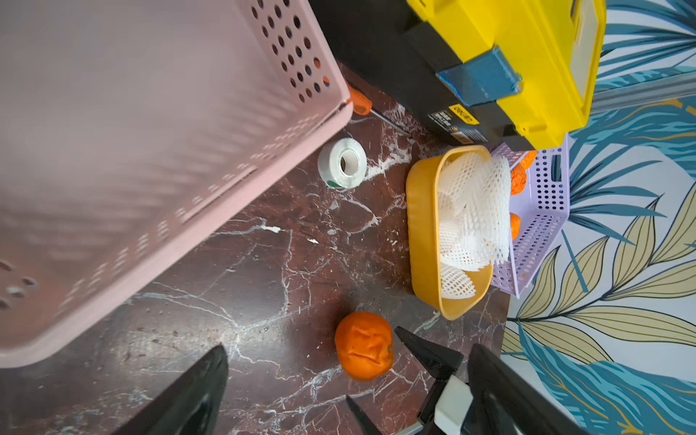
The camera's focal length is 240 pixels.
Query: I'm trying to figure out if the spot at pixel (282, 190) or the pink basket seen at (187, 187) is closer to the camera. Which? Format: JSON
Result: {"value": "pink basket seen at (187, 187)"}
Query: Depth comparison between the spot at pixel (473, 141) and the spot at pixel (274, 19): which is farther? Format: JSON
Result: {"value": "spot at pixel (473, 141)"}
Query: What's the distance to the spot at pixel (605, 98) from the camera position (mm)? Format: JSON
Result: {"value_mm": 601}
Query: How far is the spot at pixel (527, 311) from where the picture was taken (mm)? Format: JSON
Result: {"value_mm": 681}
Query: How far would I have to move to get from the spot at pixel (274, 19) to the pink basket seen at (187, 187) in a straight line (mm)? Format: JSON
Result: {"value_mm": 154}
